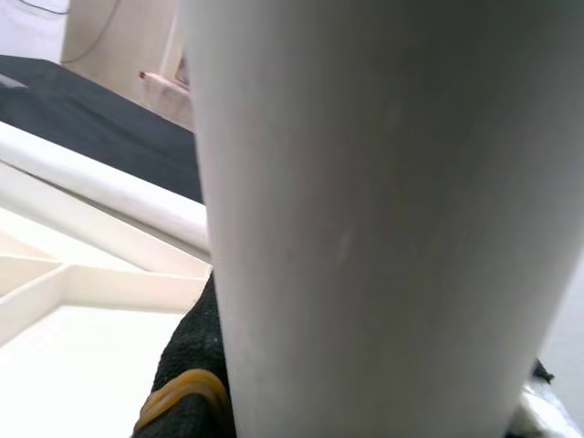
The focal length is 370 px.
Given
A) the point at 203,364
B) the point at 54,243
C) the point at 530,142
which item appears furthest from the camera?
the point at 54,243

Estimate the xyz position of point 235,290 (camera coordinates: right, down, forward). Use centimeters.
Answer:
(-1.0, 1.3, 6.4)

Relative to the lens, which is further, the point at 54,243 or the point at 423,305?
the point at 54,243

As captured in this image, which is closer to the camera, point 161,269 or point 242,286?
point 242,286

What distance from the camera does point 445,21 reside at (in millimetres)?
42

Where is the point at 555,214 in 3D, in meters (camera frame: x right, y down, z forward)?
(0.037, 0.000, 0.052)

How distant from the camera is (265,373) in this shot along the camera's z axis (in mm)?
64

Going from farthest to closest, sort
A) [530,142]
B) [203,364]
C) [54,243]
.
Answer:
[54,243], [203,364], [530,142]

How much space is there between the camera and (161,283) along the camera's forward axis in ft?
0.871

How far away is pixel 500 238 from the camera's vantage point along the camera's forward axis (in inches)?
1.99

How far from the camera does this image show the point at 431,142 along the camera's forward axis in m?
0.046

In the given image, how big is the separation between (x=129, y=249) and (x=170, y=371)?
0.255 meters

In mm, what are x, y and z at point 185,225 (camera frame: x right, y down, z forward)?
(-91, 9, 312)

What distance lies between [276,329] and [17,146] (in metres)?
0.343

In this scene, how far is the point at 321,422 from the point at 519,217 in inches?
1.83

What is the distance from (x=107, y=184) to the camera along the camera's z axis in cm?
31.1

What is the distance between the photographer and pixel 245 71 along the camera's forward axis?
5.0 cm

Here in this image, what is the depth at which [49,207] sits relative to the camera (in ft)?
0.976

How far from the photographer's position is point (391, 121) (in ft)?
0.150

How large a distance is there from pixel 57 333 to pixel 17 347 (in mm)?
20

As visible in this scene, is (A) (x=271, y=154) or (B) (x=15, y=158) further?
(B) (x=15, y=158)

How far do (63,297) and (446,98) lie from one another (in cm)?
26.0

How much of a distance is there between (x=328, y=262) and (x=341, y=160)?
0.049 ft
